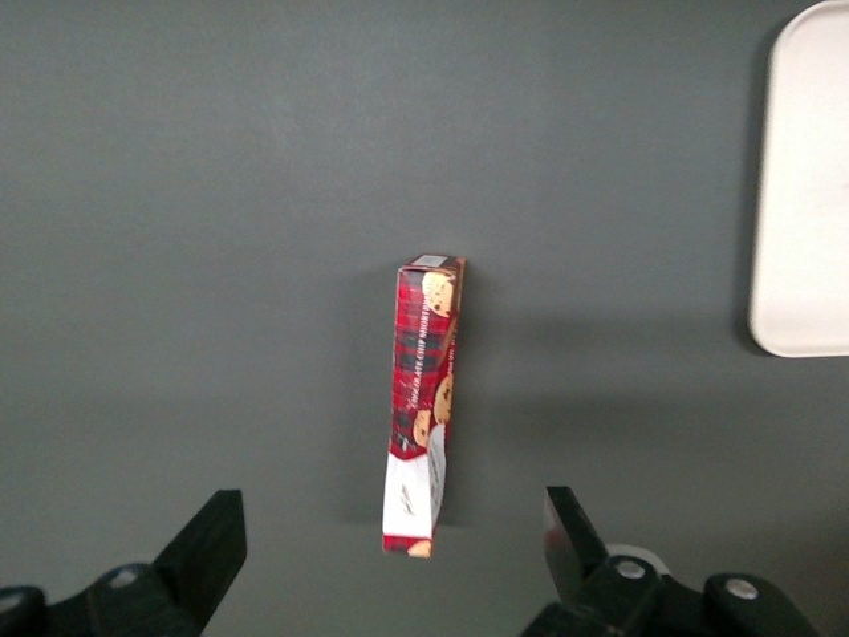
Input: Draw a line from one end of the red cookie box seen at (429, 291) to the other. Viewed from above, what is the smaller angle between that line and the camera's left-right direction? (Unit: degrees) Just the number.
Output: 86
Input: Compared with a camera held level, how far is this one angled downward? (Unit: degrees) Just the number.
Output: 76
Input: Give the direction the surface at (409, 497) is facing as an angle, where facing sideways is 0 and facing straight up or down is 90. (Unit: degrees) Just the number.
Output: 87
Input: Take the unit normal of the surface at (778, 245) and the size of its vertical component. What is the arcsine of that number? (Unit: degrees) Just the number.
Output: 90
